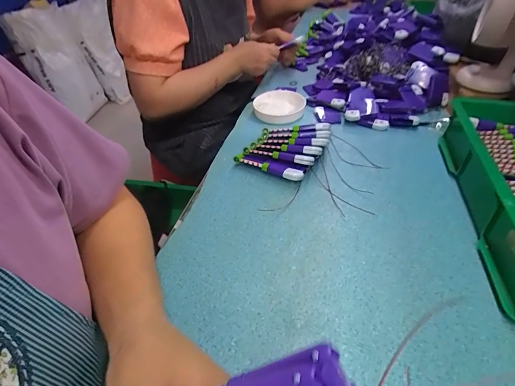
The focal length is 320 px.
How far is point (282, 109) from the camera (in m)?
0.649
